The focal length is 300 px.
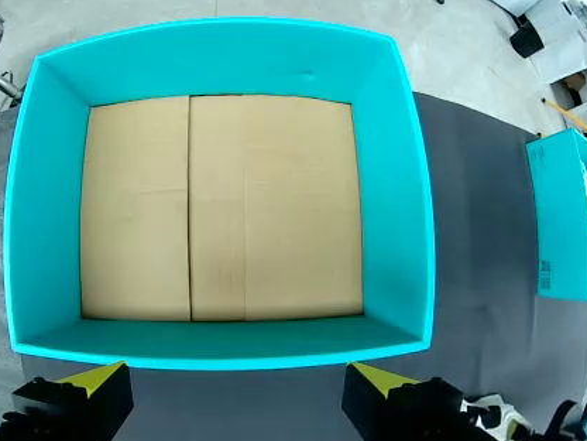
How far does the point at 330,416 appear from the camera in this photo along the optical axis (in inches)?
13.24

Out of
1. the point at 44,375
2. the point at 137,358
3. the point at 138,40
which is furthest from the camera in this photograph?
the point at 44,375

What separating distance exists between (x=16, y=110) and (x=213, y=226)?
395 mm

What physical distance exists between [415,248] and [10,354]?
1.806 ft

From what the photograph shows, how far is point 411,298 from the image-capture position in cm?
25.2

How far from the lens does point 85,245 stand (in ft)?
0.98

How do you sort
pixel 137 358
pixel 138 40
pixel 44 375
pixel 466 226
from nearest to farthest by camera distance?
pixel 137 358 < pixel 138 40 < pixel 44 375 < pixel 466 226

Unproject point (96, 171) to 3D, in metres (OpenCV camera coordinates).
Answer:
(-0.241, -0.068, 0.312)

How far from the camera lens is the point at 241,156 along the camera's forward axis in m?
0.35

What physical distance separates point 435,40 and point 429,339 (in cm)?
169.5

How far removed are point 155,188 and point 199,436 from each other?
32.5 centimetres

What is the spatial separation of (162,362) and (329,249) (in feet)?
0.76

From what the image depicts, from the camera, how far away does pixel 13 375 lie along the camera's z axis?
0.25 meters

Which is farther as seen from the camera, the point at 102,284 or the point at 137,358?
the point at 102,284

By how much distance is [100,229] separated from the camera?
305 mm

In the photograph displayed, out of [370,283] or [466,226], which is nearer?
[370,283]

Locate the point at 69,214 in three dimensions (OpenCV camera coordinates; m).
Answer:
(-0.258, -0.015, 0.277)

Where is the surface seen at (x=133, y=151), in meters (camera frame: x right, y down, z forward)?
(-0.192, -0.090, 0.323)

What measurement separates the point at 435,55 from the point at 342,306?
155.9 cm

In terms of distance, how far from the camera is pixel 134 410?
0.945 ft

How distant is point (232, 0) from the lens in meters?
1.07

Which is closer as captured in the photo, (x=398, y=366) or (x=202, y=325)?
(x=202, y=325)

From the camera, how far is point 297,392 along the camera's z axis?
0.33 meters
